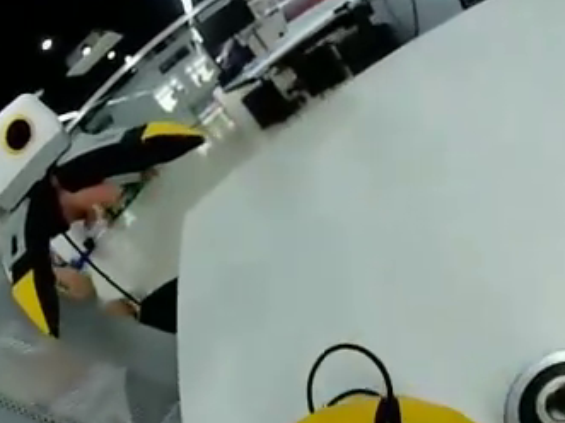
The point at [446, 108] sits 0.30 m from the camera.
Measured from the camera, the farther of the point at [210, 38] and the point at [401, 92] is the point at [210, 38].
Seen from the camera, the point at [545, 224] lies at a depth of 0.14 m.
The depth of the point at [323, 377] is 0.17 m.
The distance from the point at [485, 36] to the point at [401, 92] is 0.16 m.
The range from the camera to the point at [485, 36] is 0.38 m.
